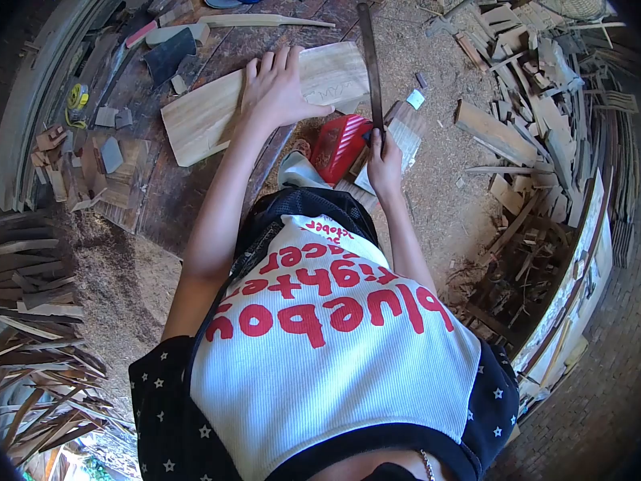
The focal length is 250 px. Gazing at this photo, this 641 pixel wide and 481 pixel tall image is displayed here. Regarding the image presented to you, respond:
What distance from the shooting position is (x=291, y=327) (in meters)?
0.171

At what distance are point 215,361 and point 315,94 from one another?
337 mm

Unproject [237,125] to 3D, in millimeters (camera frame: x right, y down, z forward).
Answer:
(-103, -143, 270)

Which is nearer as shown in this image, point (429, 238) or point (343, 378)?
point (343, 378)

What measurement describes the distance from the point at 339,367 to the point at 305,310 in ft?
0.168

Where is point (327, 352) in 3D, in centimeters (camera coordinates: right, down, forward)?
(0.5, 8.0, 16.3)

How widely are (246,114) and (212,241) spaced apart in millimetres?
162

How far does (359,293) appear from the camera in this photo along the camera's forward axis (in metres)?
0.199

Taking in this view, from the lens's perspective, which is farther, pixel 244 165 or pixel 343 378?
pixel 244 165

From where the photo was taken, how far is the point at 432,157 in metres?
1.286

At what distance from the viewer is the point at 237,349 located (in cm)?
15.4

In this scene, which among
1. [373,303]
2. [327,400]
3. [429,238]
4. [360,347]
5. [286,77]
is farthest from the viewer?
[429,238]

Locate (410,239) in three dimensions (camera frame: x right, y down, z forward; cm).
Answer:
(14.4, -0.2, 37.4)

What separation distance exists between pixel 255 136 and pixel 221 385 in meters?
0.259

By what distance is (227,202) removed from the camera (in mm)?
269

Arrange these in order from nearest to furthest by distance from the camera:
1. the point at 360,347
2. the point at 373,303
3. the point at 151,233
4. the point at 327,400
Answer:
1. the point at 327,400
2. the point at 360,347
3. the point at 373,303
4. the point at 151,233

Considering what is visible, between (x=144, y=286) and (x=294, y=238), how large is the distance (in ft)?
4.711

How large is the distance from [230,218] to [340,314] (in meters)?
0.178

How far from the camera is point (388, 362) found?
6.40 inches

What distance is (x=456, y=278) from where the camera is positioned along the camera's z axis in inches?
59.07

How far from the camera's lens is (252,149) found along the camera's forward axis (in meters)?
0.270

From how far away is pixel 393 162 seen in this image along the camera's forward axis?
357 mm
